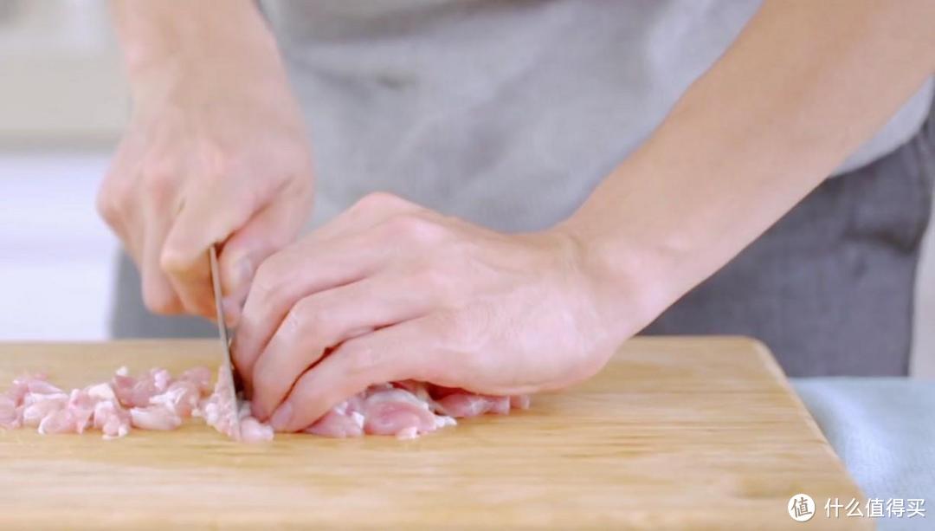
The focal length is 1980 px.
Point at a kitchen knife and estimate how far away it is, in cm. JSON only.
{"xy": [225, 346], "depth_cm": 76.7}
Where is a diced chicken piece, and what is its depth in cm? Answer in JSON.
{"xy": [396, 412], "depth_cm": 76.0}
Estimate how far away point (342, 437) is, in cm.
76.0
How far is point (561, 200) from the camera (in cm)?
94.6
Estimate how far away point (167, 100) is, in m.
0.868
